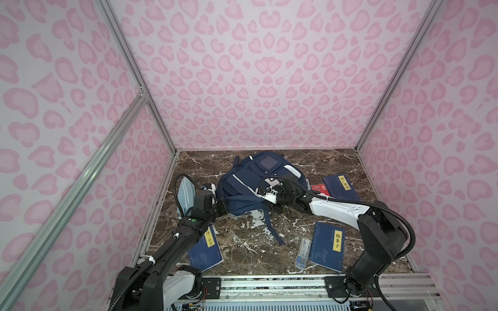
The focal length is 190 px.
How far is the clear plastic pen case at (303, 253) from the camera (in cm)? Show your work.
Edge pixels: (299, 268), (307, 238)
True size ≈ 12.6 cm
Size in pixels = √((307 − 299)² + (268 − 238)²) = 31 px
Depth = focal length × true size ÷ size in pixels = 190 × 12.6 ÷ 31 = 77.2 cm
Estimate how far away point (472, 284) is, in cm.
62.8
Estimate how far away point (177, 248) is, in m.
0.515
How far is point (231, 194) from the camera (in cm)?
90.5
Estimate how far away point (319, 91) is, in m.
0.982
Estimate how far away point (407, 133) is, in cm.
88.5
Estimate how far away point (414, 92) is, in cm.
83.9
